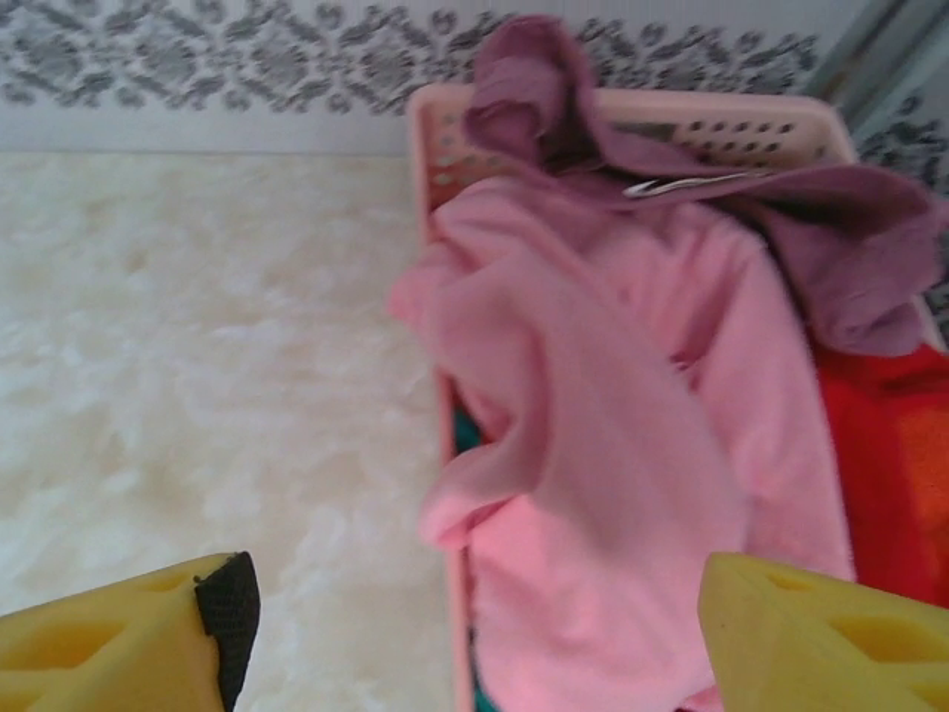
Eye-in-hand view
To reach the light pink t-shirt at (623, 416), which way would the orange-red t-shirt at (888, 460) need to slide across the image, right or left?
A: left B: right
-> A
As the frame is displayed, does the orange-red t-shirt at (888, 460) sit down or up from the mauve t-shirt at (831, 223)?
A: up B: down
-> B
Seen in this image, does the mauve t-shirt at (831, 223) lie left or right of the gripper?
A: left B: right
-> B
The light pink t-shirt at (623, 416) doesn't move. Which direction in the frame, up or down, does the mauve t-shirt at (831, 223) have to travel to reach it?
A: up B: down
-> B
